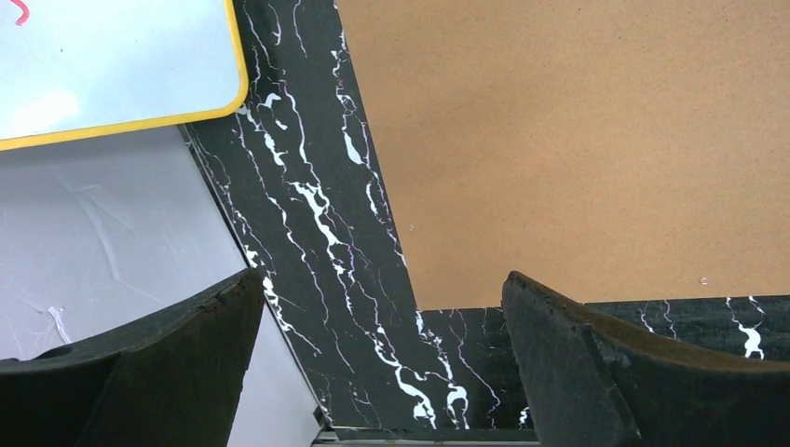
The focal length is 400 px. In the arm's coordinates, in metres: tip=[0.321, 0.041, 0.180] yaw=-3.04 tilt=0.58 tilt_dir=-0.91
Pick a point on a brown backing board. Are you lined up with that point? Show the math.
Brown backing board: at (579, 120)
Spot straight below the gripper: (456, 173)
Offset right in the image ≈ 0.075 m
Offset up in the image ≈ 0.041 m
Image right, in the arm's axes = (cos(yaw), sin(yaw)) = (cos(-3.04), sin(-3.04)) = (-0.995, -0.101)
Image up, in the arm's axes = (-sin(yaw), cos(yaw)) = (0.101, -0.995)
Move = offset right × image right + offset up × image up = 0.075 × (-0.995, -0.101) + 0.041 × (0.101, -0.995) = (-0.070, -0.048) m
Goal = tip + move = (0.321, 0.041) + (-0.070, -0.048) = (0.251, -0.007) m
Length of the move = √((-0.070)² + (-0.048)²) = 0.085 m
Lined up (within 0.02 m)? 0.085 ≥ 0.02, so no
